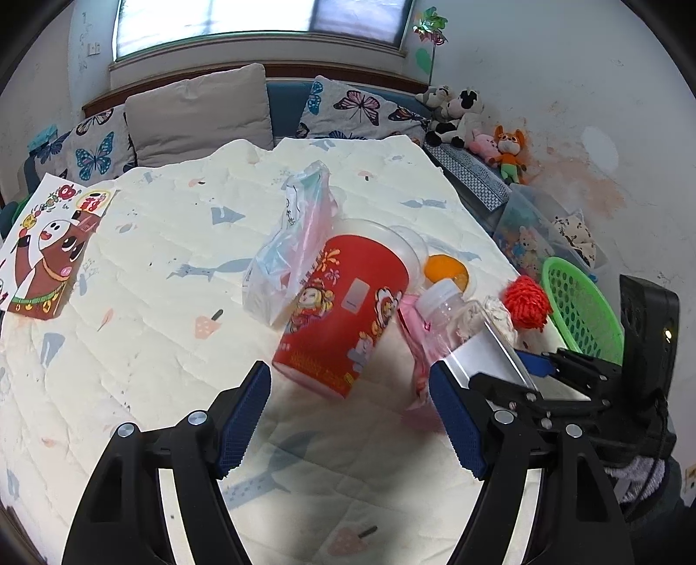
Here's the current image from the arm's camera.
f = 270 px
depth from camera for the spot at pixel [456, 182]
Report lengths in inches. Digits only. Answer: 42
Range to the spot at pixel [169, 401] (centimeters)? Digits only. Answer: 16
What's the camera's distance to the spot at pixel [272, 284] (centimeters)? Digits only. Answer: 19
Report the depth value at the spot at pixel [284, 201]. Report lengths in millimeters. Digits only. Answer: 332
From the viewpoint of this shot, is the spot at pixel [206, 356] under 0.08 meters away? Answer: Nope.
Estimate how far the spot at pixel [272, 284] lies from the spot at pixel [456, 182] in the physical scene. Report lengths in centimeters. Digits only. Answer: 116
